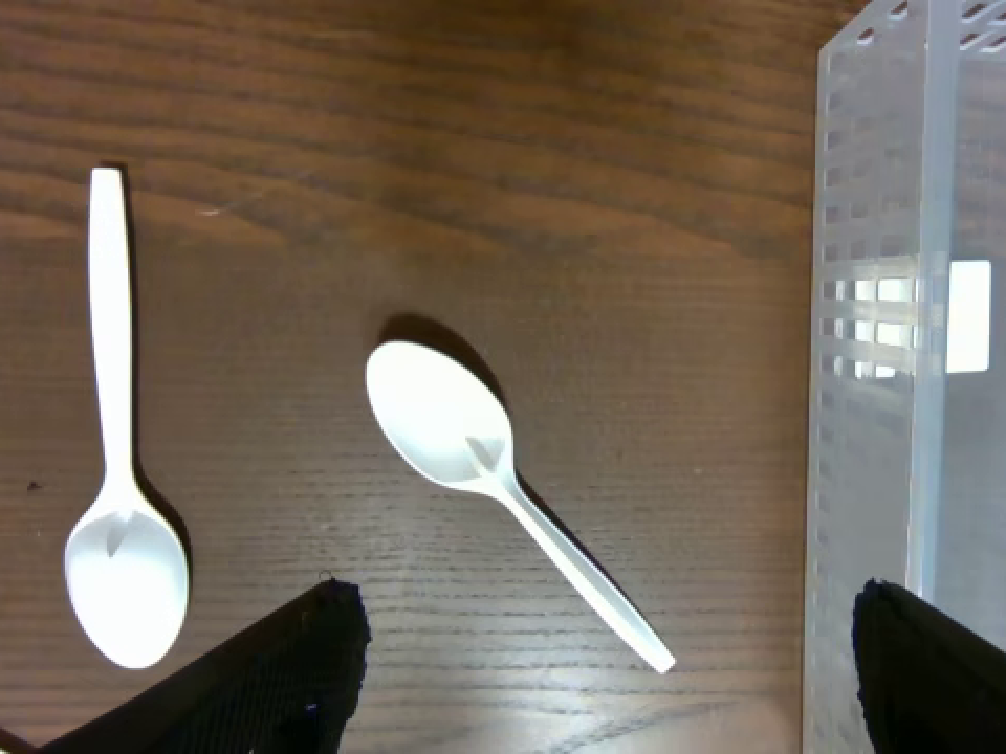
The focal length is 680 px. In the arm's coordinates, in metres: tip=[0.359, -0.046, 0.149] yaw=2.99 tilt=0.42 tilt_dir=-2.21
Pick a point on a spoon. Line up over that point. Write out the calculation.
Spoon: pixel (441, 415)
Where the gripper would land: (513, 433)
Gap right in the picture ≈ -0.025 m
Gap up in the picture ≈ 0.007 m
Picture right, in the arm's axes = (cos(yaw), sin(yaw)) = (cos(2.99), sin(2.99)) = (-0.989, 0.151)
Picture up, in the arm's axes = (-sin(yaw), cos(yaw)) = (-0.151, -0.989)
Move = gap right · picture right + gap up · picture up = -0.025 · (-0.989, 0.151) + 0.007 · (-0.151, -0.989) = (0.024, -0.011) m
Goal = tip + move = (0.359, -0.046) + (0.024, -0.011) = (0.383, -0.057) m
Distance to move = √(0.024² + (-0.011)²) = 0.026 m
Lined up before the move (within 0.02 m)? 0.026 ≥ 0.02, so no
